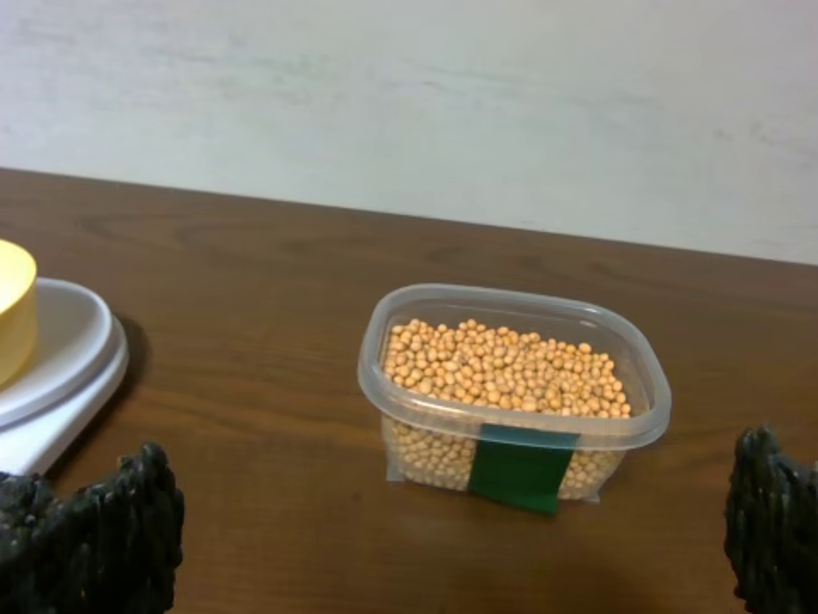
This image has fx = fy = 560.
How far are the fingers' ends from the green label?
196 millimeters.
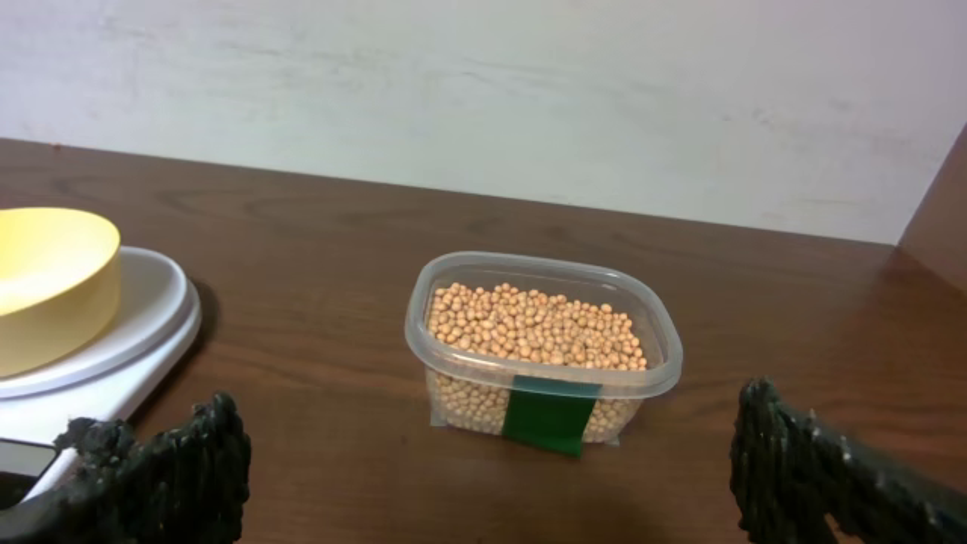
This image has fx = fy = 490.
How far are the fingers' ends from the green label?
196 millimeters.
